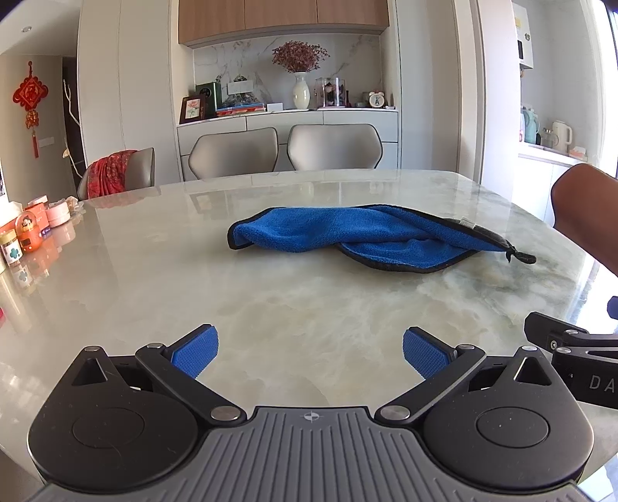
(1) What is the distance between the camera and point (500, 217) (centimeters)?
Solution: Close to 45 cm.
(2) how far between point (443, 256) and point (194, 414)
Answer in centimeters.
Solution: I'd say 32 cm.
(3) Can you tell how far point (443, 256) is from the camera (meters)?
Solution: 0.32 m from the camera.
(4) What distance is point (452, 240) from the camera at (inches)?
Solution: The depth is 13 in.
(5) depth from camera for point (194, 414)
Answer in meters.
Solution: It's roughly 0.06 m from the lens.
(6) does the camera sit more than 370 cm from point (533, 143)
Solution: no
